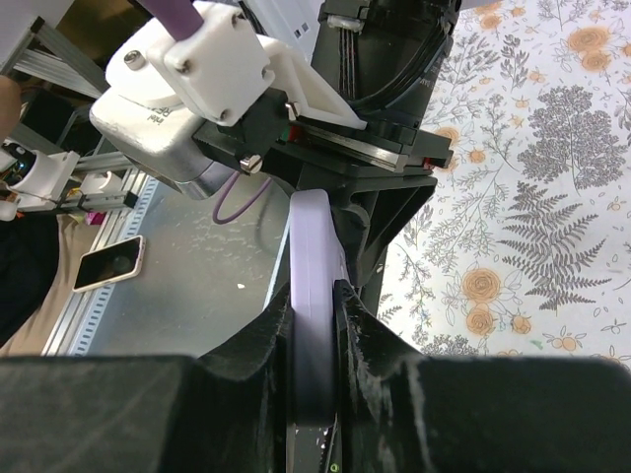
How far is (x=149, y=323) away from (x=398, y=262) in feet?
1.343

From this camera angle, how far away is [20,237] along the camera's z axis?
34.30 inches

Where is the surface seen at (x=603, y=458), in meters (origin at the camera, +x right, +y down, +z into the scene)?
(0.021, 0.016, 0.029)

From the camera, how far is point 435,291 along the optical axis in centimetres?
44.6

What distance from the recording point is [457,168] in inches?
19.73

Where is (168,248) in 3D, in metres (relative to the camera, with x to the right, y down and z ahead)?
(-0.265, 0.014, 0.674)

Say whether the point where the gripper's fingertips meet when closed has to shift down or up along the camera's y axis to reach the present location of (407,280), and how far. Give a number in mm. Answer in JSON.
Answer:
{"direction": "down", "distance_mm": 28}

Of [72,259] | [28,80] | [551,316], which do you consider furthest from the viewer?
[28,80]

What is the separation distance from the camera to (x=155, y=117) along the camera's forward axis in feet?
0.329

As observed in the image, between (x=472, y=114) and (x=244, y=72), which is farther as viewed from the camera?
(x=472, y=114)

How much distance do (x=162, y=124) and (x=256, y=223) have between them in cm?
51.5

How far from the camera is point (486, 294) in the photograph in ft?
1.379

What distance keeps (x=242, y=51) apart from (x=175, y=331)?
56.9 centimetres

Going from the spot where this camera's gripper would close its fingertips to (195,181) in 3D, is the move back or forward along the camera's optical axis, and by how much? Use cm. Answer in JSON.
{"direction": "back", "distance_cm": 4.2}

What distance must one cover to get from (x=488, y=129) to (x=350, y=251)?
0.400 m

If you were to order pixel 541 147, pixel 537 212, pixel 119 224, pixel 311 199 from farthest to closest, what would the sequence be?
1. pixel 119 224
2. pixel 541 147
3. pixel 537 212
4. pixel 311 199

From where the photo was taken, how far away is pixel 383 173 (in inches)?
6.16

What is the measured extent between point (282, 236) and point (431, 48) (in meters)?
0.442

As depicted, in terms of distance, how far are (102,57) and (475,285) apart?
3.426 meters

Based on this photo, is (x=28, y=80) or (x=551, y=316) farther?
(x=28, y=80)

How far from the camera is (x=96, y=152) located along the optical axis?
6.939 feet

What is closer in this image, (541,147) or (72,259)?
(541,147)

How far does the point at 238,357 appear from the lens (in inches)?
3.03

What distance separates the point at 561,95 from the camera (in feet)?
1.584

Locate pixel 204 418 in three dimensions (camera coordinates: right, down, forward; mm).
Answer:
(-12, 18, 39)

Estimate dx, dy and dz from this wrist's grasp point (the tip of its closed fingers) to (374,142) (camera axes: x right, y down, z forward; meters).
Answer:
(0.022, -0.055, -0.009)

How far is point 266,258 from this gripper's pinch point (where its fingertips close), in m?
0.428
